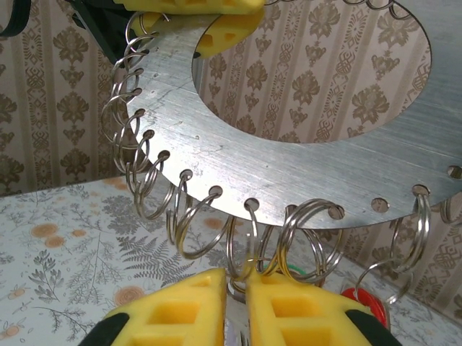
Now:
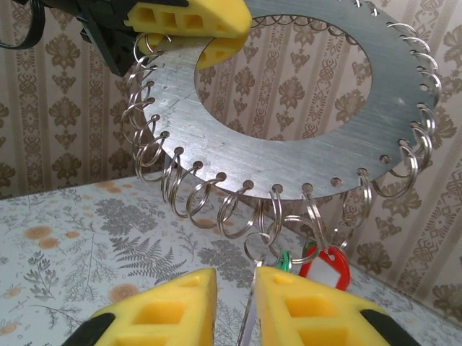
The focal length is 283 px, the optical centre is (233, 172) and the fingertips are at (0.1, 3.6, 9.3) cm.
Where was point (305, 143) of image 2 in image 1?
[334, 146]
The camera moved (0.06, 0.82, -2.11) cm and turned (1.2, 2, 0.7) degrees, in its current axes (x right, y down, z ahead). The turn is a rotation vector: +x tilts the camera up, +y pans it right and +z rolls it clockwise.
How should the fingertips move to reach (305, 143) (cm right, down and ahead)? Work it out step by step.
In image 1: (334, 146)
Lens distortion: small
Corrected for the turn = (334, 146) rotated by (-1.2, -2, -0.7) degrees = (323, 151)
Shift in x = 323 - 305 = 18 px
Pixels from centre = 323 - 233 = 90 px
Depth = (focal length * move right - pixels from centre * move ahead) / shift = (283 * 0.06 - 90 * (-2.11)) / 18 = (16.98 - (-189.9)) / 18 = 206.88 / 18 = 11.5 cm
Right of the camera = (x - centre x) * depth / focal length = (305 - 233) * 11.5 / 283 = 2.9 cm
Down from the camera = (y - centre y) * depth / focal length = (143 - 172) * 11.5 / 283 = -1.2 cm
Offset = (right, down, depth) - fingertips = (2.9, -1.2, 11.5) - (0.1, 3.6, 9.3) = (2.8, -4.8, 2.2) cm
Would the fingertips close on that exact spot? no
